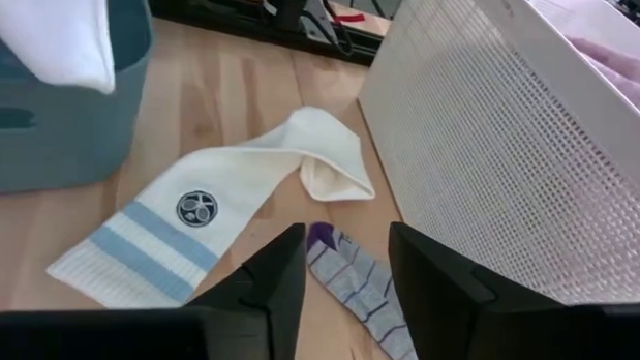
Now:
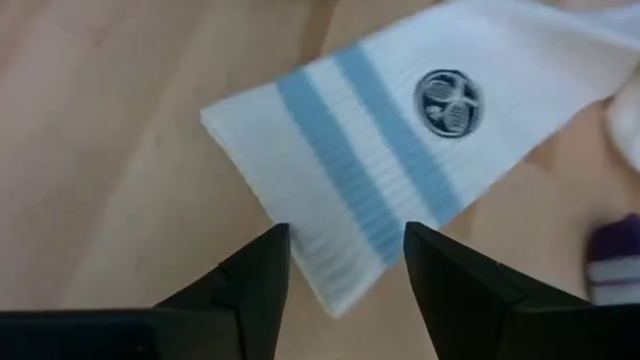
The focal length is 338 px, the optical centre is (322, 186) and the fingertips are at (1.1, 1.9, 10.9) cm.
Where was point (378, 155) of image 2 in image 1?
[162, 251]
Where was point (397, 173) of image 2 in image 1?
[175, 255]
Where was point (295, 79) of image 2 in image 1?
[101, 231]
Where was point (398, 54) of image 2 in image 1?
[160, 195]
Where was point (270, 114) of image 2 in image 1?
[90, 255]
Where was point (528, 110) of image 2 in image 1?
[247, 193]
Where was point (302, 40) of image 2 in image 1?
[100, 209]
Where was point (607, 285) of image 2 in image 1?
[312, 263]
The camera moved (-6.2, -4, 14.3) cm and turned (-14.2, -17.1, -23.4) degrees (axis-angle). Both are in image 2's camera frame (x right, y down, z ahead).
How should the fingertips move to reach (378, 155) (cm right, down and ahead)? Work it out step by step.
In image 1: (162, 251)
Lens distortion: small
Without the rotation = (162, 251) rotated by (14.2, 17.1, 23.4) degrees = (276, 123)
Disparity in x = 276 − 378 = -102 px
Pixels from centre = 276 − 322 = -46 px
Depth = (focal length × move right − pixels from centre × move ahead) / disparity = (338 × (-6.2) − (-46) × 14.3) / (-102) = (-2095.6 − (-657.8)) / (-102) = -1437.8 / (-102) = 14.1 cm
Right of the camera = (x − centre x) × depth / focal length = (378 − 322) × 14.1 / 338 = 2.3 cm
Down from the camera = (y − centre y) × depth / focal length = (155 − 186) × 14.1 / 338 = -1.3 cm
From the fingertips = (right, down, depth) − fingertips = (2.3, -1.3, 14.1) − (1.1, 1.9, 10.9) = (1.2, -3.2, 3.2) cm
Between the fingers? no
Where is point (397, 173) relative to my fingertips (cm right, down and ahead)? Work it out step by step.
In image 1: (175, 255)
Lens distortion: small
Without the rotation = (175, 255) rotated by (14.2, 17.1, 23.4) degrees = (285, 131)
Disparity in x = 285 − 397 = -112 px
Pixels from centre = 285 − 322 = -37 px
Depth = (focal length × move right − pixels from centre × move ahead) / disparity = (338 × (-6.2) − (-37) × 14.3) / (-112) = (-2095.6 − (-529.1)) / (-112) = -1566.5 / (-112) = 14.0 cm
Right of the camera = (x − centre x) × depth / focal length = (397 − 322) × 14.0 / 338 = 3.1 cm
Down from the camera = (y − centre y) × depth / focal length = (173 − 186) × 14.0 / 338 = -0.5 cm
From the fingertips = (right, down, depth) − fingertips = (3.1, -0.5, 14.0) − (1.1, 1.9, 10.9) = (2.0, -2.4, 3.1) cm
Between the fingers? no
